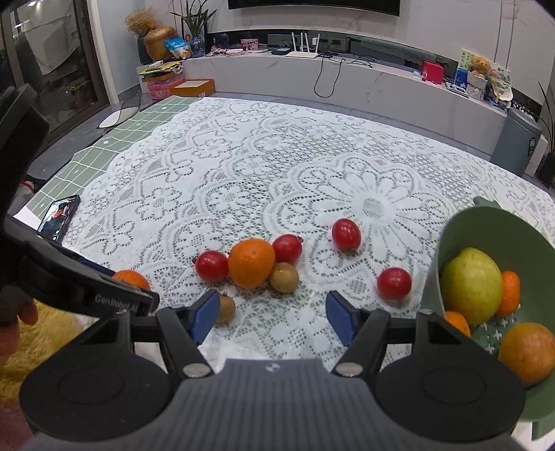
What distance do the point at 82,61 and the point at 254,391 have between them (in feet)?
10.065

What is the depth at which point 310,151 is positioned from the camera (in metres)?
0.390

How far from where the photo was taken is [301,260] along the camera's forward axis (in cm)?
25.6

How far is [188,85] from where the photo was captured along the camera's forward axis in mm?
1721

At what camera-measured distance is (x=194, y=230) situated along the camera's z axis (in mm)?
287

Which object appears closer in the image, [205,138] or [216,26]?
[205,138]

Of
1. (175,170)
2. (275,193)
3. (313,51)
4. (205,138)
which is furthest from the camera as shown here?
(313,51)

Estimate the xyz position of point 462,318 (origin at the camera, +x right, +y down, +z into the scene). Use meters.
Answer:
(0.152, 0.069, 0.161)

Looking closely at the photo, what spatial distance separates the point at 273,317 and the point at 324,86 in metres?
1.651

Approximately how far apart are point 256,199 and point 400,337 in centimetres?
26.0

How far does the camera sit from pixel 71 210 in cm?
31.4

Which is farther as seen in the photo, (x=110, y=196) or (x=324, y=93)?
(x=324, y=93)

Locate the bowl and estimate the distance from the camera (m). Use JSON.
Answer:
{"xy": [451, 239], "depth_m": 0.184}

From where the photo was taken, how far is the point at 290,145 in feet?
1.326

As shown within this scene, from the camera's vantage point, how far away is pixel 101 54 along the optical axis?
1.612 meters

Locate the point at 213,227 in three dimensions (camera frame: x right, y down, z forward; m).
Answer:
(-0.068, -0.007, 0.290)

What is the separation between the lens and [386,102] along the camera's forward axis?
1.361m

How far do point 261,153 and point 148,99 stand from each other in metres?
2.167
